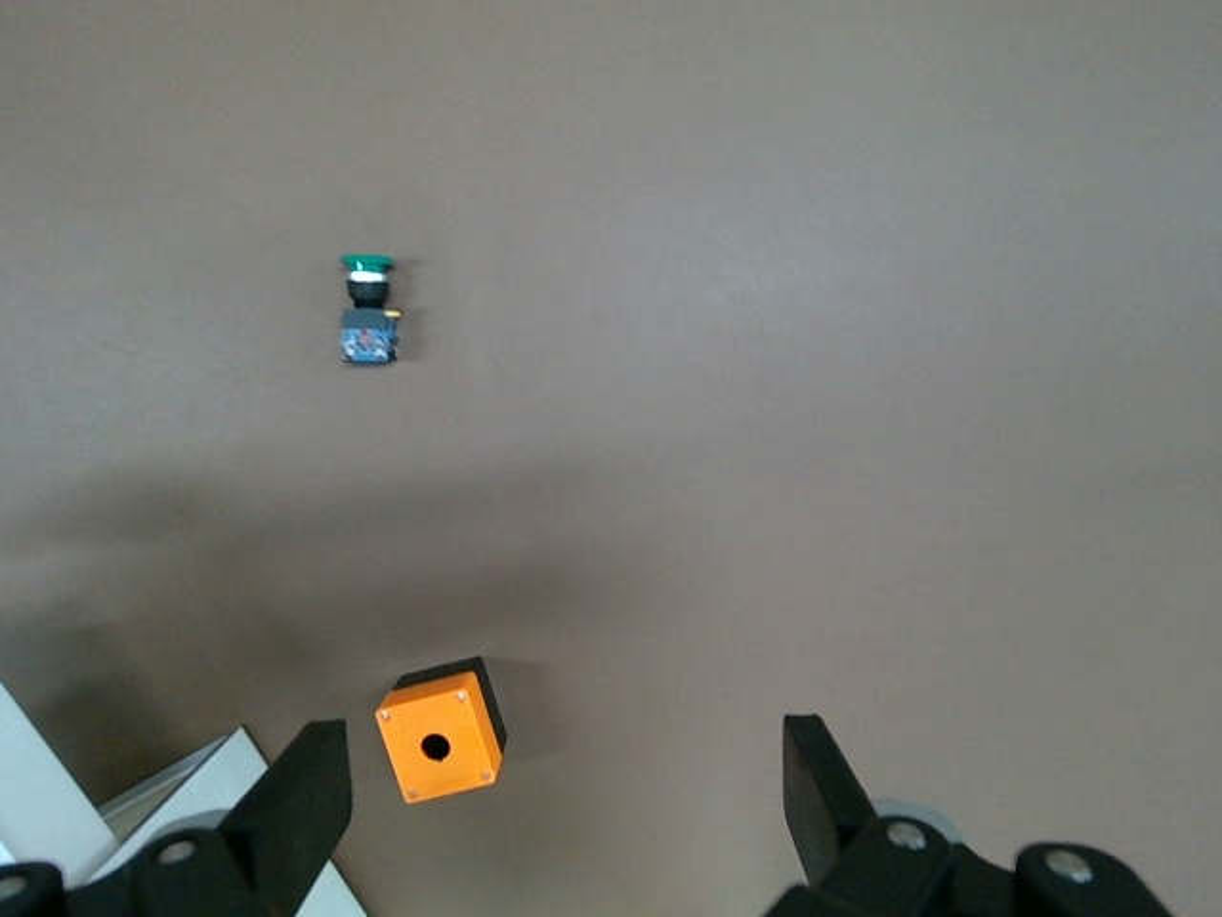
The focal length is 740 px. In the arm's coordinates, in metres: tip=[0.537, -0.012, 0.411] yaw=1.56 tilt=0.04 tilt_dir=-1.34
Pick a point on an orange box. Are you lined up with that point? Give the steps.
Orange box: at (440, 721)
Where the gripper would land: (618, 470)
Offset right in the image ≈ -0.133 m
Offset up in the image ≈ -0.177 m
Image right, in the arm's axes = (cos(yaw), sin(yaw)) = (cos(1.56), sin(1.56)) = (0.011, 1.000)
Image up, in the arm's axes = (-sin(yaw), cos(yaw)) = (-1.000, 0.011)
Move = offset right × image right + offset up × image up = -0.133 × (0.011, 1.000) + (-0.177) × (-1.000, 0.011) = (0.176, -0.135) m
Target = tip + move = (0.537, -0.012) + (0.176, -0.135) = (0.713, -0.147) m
Distance to move = √(0.176² + (-0.135)²) = 0.222 m
Lined up (within 0.02 m)? 0.222 ≥ 0.02, so no
